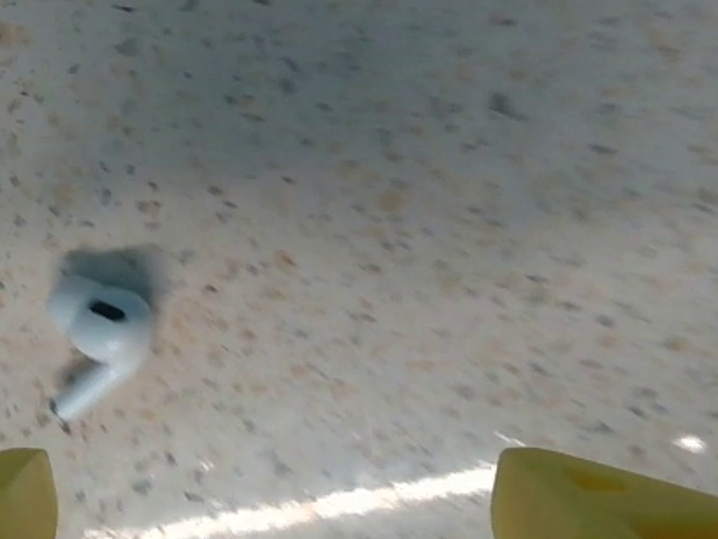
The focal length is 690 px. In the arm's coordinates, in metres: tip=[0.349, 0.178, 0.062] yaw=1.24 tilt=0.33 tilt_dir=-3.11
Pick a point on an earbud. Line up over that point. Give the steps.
Earbud: at (104, 323)
Where the gripper would land: (300, 360)
Gap right in the image ~ -0.037 m
Gap up in the image ~ 0.012 m
Image right, in the arm's axes = (cos(yaw), sin(yaw)) = (cos(1.24), sin(1.24)) = (0.325, 0.946)
Image up, in the arm's axes = (-sin(yaw), cos(yaw)) = (-0.946, 0.325)
Move = gap right * image right + gap up * image up = -0.037 * (0.325, 0.946) + 0.012 * (-0.946, 0.325) = (-0.023, -0.031) m
Goal = tip + move = (0.349, 0.178) + (-0.023, -0.031) = (0.326, 0.147) m
Distance to move = sqrt((-0.023)**2 + (-0.031)**2) = 0.039 m
Lined up already (within 0.02 m)? 0.039 >= 0.02, so no
